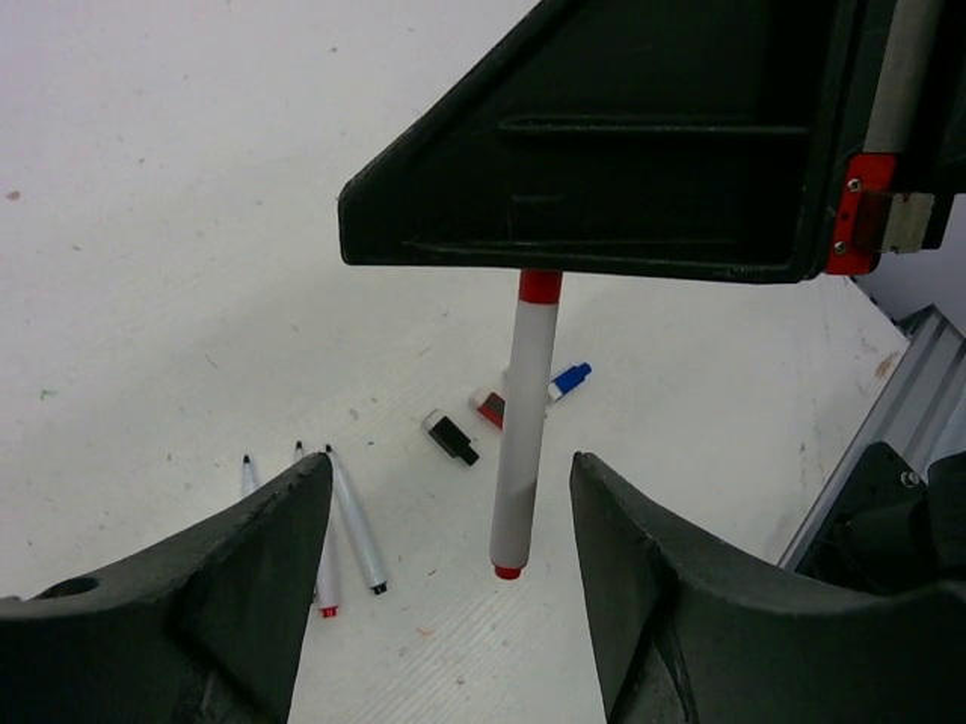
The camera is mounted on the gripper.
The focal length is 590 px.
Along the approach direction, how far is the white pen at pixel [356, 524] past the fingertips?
I'd say 0.071m.
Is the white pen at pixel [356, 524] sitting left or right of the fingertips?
Hmm, left.
